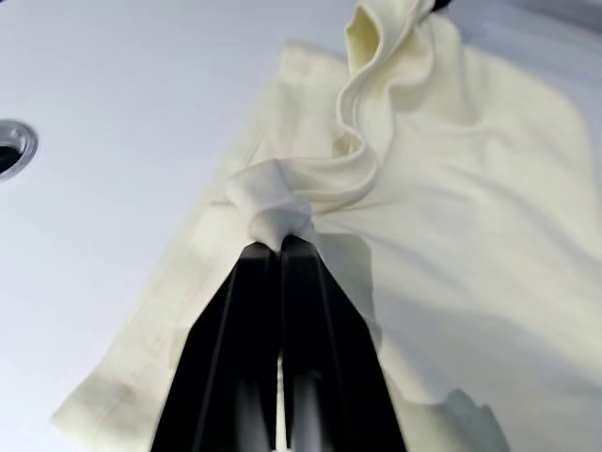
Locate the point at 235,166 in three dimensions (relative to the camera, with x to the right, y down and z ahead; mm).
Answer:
(-44, -48, 190)

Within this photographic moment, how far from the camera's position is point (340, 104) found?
0.653 ft

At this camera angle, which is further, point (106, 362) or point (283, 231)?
point (106, 362)

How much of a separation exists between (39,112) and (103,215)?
0.12m

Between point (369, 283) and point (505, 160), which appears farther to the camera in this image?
point (505, 160)

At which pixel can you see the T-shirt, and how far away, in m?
(451, 217), 0.168 m

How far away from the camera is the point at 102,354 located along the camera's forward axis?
13.1cm

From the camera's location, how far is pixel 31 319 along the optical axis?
138mm

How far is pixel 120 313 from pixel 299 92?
188 millimetres

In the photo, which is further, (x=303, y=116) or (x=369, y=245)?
(x=303, y=116)

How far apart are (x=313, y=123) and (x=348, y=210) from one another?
0.07 meters

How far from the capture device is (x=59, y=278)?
0.15m

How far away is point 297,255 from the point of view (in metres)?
0.07

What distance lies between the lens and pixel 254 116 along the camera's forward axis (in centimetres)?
21.3

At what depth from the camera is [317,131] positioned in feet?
0.64

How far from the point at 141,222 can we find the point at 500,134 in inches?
9.78

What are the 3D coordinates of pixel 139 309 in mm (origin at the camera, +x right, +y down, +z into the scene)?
(-80, 35, 142)

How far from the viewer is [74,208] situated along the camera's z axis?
17.0 cm

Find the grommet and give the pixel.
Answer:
(10,150)
